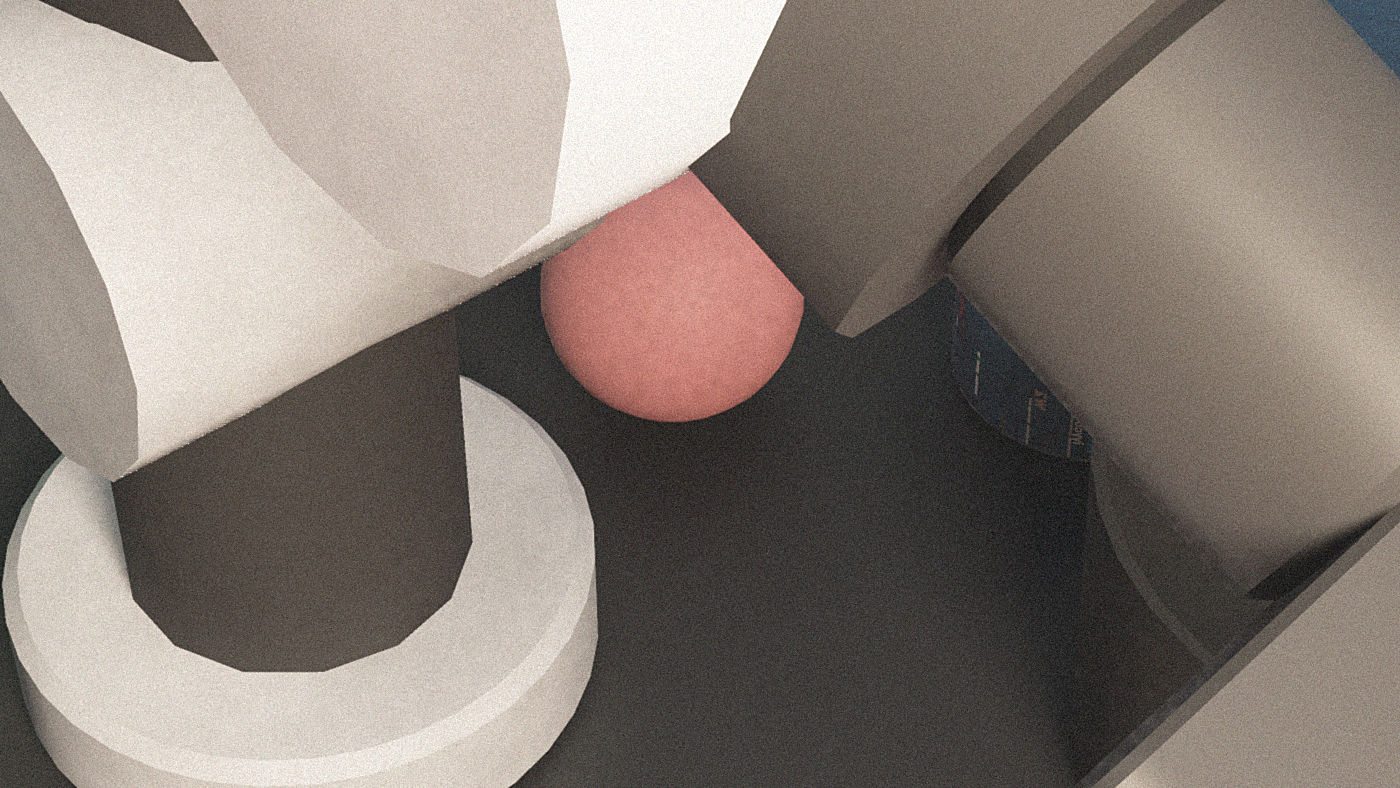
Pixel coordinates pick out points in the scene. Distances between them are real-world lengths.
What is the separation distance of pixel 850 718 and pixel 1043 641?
5.3 centimetres

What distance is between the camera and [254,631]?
740mm

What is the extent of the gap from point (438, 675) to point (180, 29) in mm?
182

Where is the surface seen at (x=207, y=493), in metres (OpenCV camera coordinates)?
(-0.105, 0.021, 0.710)

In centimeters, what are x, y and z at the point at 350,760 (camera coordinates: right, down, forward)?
(-7.7, 8.1, 73.4)

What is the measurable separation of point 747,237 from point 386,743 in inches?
6.39

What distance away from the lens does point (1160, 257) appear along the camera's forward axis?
0.35 m

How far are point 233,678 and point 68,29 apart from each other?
0.18 meters

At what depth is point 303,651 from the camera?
0.74 metres

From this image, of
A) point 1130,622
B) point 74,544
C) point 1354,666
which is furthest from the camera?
point 74,544

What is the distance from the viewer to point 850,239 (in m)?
0.36

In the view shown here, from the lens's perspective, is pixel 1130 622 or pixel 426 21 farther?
pixel 1130 622

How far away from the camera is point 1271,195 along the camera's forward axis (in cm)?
35.3

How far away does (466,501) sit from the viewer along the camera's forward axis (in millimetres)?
765

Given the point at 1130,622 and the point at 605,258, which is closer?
the point at 1130,622

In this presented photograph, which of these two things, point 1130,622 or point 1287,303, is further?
point 1130,622

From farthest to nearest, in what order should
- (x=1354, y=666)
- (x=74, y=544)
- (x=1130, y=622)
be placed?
1. (x=74, y=544)
2. (x=1130, y=622)
3. (x=1354, y=666)

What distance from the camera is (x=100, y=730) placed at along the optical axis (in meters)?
0.74

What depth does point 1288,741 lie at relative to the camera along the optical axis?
335 millimetres

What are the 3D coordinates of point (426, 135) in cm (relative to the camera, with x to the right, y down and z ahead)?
(-3.0, -2.9, 37.0)

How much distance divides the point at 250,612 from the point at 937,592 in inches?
6.89

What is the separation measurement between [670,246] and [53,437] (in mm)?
176

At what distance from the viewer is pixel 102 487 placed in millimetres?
791
